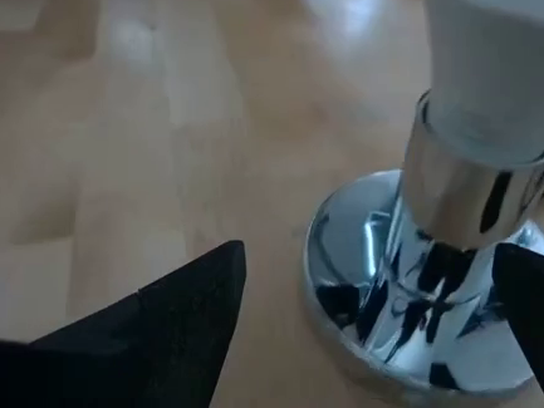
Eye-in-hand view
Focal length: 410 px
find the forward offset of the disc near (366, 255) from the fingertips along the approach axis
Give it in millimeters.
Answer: 35
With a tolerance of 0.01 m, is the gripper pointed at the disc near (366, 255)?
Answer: no
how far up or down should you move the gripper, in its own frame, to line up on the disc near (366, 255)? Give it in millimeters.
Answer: down 21
